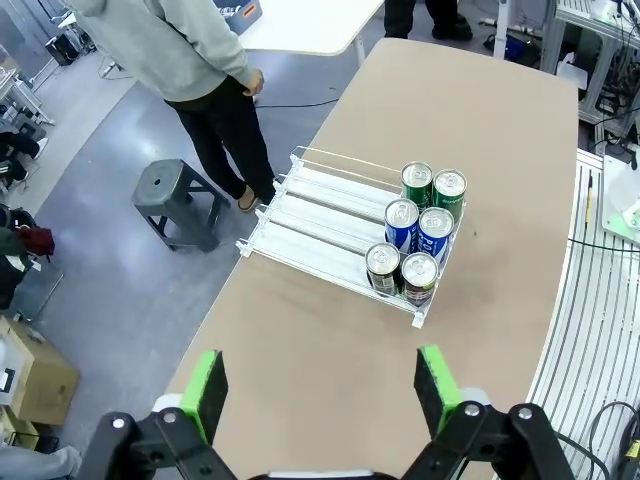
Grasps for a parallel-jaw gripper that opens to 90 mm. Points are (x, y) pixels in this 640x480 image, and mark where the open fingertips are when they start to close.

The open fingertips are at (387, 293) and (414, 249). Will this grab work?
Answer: Yes

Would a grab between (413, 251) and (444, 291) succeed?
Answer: Yes

